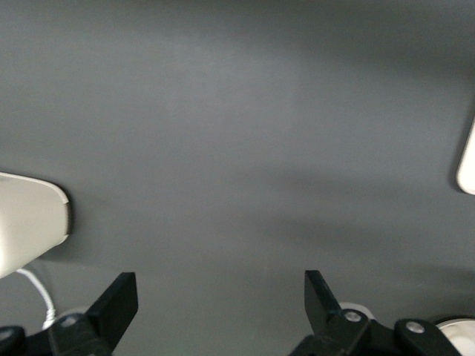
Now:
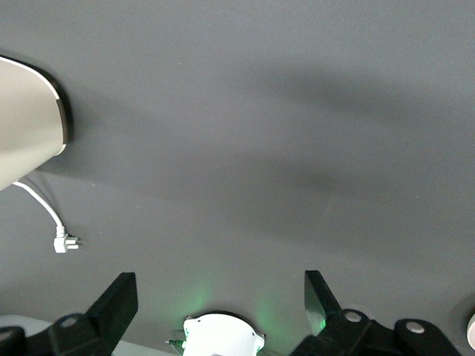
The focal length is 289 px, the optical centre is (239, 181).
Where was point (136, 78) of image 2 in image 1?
[121, 186]
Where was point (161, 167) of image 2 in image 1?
[138, 249]
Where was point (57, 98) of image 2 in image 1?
[65, 202]
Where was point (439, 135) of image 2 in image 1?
[325, 208]
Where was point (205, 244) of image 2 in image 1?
[175, 314]
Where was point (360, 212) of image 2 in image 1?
[290, 271]
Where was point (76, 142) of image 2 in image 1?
[75, 234]
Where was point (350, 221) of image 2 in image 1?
[285, 280]
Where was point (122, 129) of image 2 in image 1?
[110, 221]
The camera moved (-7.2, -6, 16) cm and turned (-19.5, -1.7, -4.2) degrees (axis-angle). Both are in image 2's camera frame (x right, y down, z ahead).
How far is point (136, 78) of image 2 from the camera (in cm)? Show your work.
Same point in image 1: (121, 186)
Lens distortion: small
With the camera's turn undone = (121, 186) rotated by (19.5, 1.7, 4.2) degrees = (128, 76)
Parallax in x = 128 − 136 = -8 px, too small to triangulate
Depth ≈ 36.9 cm
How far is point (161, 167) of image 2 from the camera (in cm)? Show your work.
Same point in image 1: (138, 249)
Lens distortion: small
With the camera's turn undone = (138, 249) rotated by (19.5, 1.7, 4.2) degrees = (148, 142)
Parallax in y = 142 − 167 = -25 px
Pixels from centre = 142 − 181 = -39 px
Depth = (focal length × move down − pixels from centre × move ahead) / parallax = (289 × (-6) − (-39) × 16) / (-25) = (-1734 − (-624)) / (-25) = -1110 / (-25) = 44.4 cm
